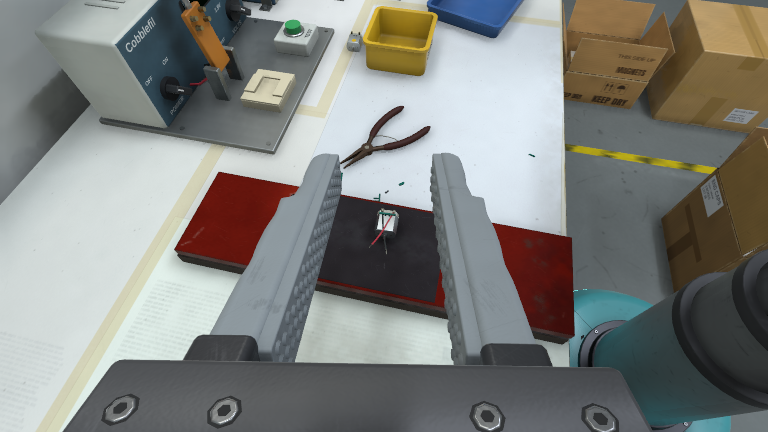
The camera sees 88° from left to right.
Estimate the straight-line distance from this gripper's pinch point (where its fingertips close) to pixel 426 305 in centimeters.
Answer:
22.1

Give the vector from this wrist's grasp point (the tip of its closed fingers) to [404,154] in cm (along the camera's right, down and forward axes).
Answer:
(2.4, -5.6, 31.7)

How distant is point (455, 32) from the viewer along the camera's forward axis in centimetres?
61.7

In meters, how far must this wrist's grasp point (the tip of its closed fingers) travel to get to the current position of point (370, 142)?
0.327

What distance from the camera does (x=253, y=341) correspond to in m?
0.078

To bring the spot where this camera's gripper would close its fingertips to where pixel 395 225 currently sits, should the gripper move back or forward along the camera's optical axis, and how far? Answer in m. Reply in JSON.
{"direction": "forward", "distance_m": 0.218}

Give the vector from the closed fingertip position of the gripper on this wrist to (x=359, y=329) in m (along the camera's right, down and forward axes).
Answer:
(-0.024, 0.124, 0.202)

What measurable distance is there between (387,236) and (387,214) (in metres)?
0.022

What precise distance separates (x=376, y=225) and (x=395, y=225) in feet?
0.061

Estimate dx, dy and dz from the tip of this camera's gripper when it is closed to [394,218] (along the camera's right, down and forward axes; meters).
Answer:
(0.009, 0.021, 0.220)

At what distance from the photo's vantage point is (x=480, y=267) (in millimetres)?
98

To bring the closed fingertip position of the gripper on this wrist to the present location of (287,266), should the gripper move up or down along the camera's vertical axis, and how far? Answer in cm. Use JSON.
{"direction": "down", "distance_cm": 3.1}

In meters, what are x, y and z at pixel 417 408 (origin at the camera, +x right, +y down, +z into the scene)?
(0.005, 0.027, 0.056)

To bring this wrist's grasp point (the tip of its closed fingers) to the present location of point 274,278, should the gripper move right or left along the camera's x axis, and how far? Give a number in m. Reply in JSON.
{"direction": "left", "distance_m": 0.027}

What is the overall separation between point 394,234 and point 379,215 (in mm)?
24

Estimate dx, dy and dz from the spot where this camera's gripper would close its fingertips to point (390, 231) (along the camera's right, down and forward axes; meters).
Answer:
(0.005, 0.033, 0.213)

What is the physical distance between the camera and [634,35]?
1628 mm

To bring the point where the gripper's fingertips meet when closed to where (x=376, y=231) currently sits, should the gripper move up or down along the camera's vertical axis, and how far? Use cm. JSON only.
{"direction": "down", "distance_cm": 3.4}

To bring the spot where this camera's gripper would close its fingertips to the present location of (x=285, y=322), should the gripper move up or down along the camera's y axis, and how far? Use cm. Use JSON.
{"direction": "down", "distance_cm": 4.2}

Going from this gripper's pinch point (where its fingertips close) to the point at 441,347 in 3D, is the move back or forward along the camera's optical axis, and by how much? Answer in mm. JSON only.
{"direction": "forward", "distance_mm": 193}
